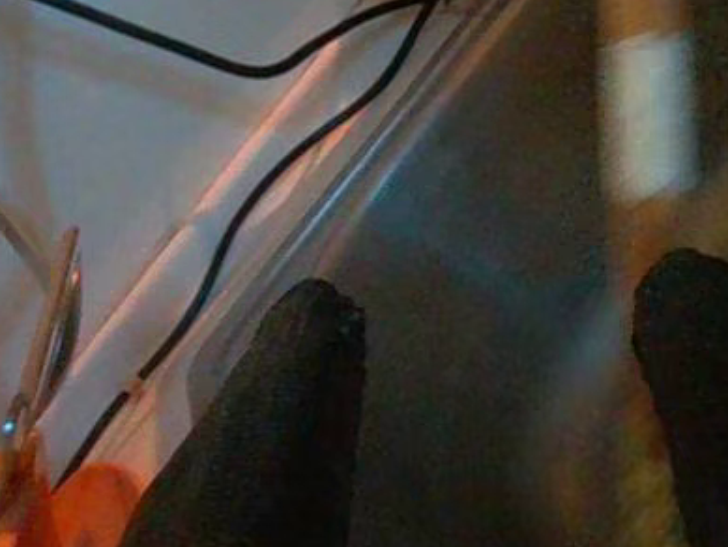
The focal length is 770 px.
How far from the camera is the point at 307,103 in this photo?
44.6 cm

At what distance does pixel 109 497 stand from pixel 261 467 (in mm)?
310

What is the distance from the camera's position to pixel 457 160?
1.248 ft

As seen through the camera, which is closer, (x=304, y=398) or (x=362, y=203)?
(x=304, y=398)

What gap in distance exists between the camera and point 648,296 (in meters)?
0.095

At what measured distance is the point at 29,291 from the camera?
443 mm

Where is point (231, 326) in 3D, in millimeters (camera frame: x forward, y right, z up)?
(394, -66, -27)

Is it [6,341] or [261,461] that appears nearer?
[261,461]

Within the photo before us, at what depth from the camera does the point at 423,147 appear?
0.377 meters

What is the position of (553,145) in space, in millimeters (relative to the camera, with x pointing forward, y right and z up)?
(390, 98, 66)

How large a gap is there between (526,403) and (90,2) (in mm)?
306

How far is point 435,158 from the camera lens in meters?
0.378

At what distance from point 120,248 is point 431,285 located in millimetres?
187

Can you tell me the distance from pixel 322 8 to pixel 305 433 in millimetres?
400

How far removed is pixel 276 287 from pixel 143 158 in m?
0.122

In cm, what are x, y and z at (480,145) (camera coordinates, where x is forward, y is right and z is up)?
(38.2, 5.8, 6.4)

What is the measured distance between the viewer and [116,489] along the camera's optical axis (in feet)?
1.136

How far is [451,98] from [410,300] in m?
0.102

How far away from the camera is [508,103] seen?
1.251 feet

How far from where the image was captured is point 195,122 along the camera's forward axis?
44.3 centimetres

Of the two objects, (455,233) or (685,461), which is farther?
(455,233)
